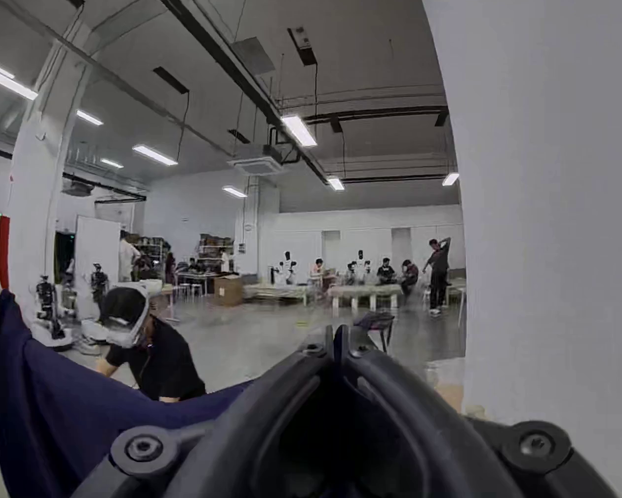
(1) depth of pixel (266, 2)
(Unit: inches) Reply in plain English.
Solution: Pixel (266, 2) sits 129.3 in from the camera.
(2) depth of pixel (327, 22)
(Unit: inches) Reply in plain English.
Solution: Measured from the camera, pixel (327, 22) is 148.5 in away.
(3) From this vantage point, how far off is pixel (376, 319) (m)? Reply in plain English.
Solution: Relative to the camera, pixel (376, 319) sits at a depth of 2.918 m.
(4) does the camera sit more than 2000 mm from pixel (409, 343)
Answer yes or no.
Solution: yes
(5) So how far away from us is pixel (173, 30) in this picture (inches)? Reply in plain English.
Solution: In this image, the depth of pixel (173, 30) is roughly 143.2 in.
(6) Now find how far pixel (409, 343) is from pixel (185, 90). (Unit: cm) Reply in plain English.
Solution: The vector from pixel (185, 90) to pixel (409, 343) has a length of 704.3 cm.
